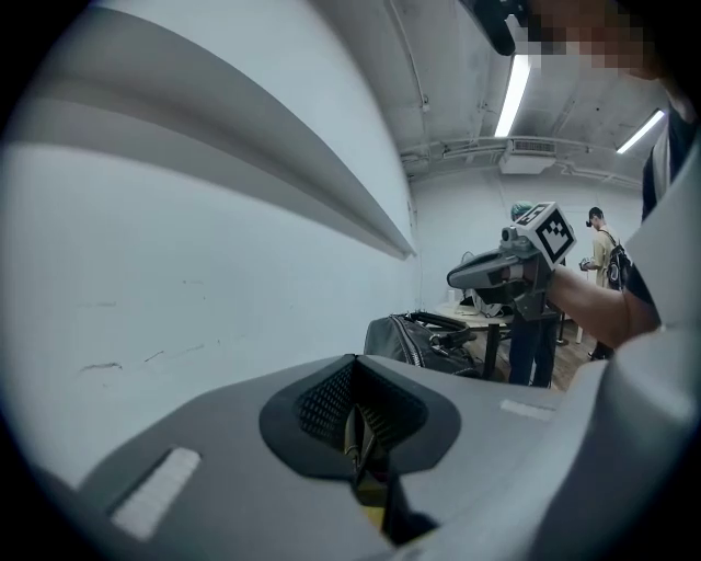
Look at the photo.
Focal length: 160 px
Prompt: the depth at the point at (394, 233)?
Response: The range from the camera to the point at (394, 233) is 47.2 inches.

Prompt: What depth would a depth sensor at the camera report for the point at (252, 313)?
Response: The point at (252, 313) sits 13.8 inches from the camera.

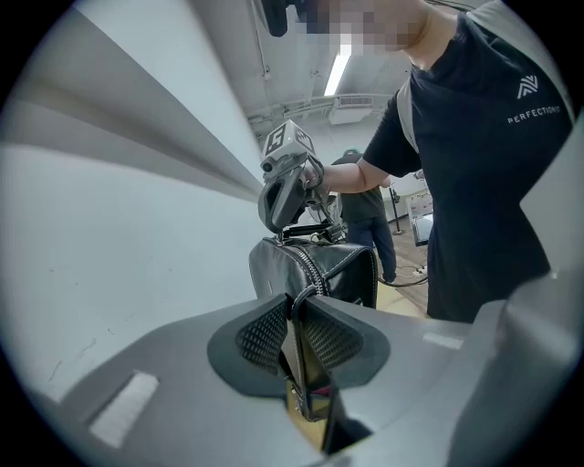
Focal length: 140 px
Prompt: the depth at the point at (173, 307)?
Response: The range from the camera to the point at (173, 307) is 10.2 inches.

Prompt: What depth would a depth sensor at the camera report for the point at (266, 160)?
Response: The point at (266, 160) sits 8.9 inches from the camera.

